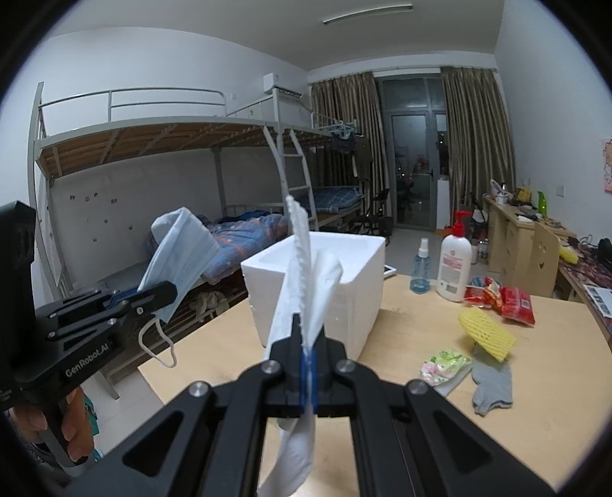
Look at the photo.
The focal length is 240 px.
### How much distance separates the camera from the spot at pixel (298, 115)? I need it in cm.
about 340.4 cm

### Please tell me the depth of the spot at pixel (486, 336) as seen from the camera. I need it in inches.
about 10.4 in

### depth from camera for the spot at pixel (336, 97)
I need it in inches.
about 130.7 in

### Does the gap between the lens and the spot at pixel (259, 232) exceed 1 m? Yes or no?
yes

